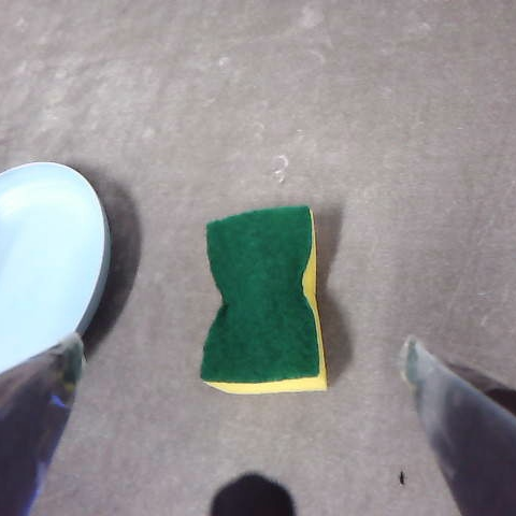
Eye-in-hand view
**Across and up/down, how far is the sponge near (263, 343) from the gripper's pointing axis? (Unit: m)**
right by 0.010 meters; down by 0.062 meters

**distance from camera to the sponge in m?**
0.255 meters

